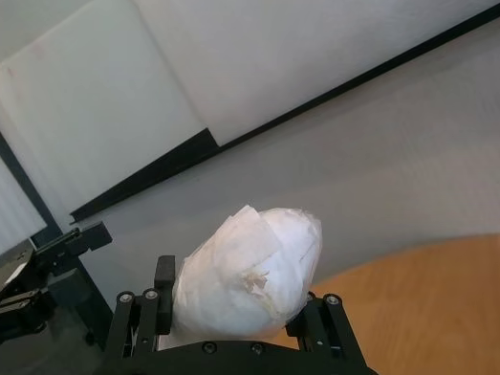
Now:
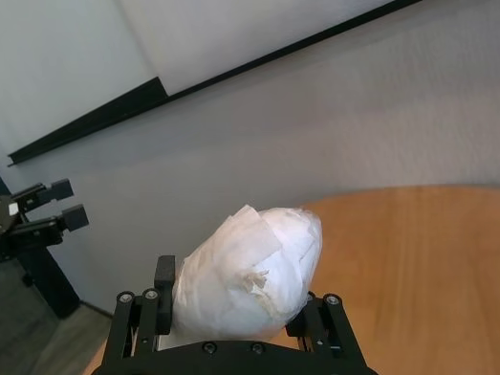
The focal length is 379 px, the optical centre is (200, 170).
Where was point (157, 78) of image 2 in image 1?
[206, 130]
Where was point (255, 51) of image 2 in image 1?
[308, 92]
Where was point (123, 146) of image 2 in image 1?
[178, 200]
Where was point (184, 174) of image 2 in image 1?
hidden
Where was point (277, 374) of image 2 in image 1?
on the gripper
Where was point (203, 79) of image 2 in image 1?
[254, 127]
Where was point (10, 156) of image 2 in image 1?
[71, 214]
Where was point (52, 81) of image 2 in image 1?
[107, 141]
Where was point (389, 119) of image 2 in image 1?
[476, 153]
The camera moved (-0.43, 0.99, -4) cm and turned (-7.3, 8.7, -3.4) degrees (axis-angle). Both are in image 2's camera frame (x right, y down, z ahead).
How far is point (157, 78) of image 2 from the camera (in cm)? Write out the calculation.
In image 1: (206, 130)
Lens distortion: small
Corrected for the turn = (206, 130) rotated by (7.3, -8.7, 3.4) degrees = (151, 78)
Parallax in x = 151 - 157 = -6 px, too small to triangulate
Depth: about 76.7 cm
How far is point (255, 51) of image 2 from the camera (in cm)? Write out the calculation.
In image 1: (308, 92)
Lens distortion: small
Corrected for the turn = (308, 92) rotated by (7.3, -8.7, 3.4) degrees = (256, 48)
Parallax in y = 48 - 51 = -3 px, too small to triangulate
Depth: about 56.9 cm
